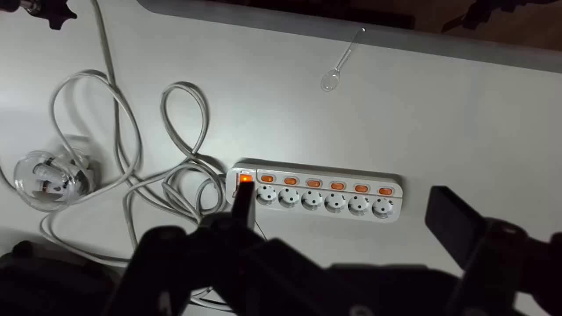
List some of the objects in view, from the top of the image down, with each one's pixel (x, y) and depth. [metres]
clear plastic spoon: [330, 80]; 0.566 m
white power cable: [158, 191]; 0.645 m
white power strip: [369, 196]; 0.572 m

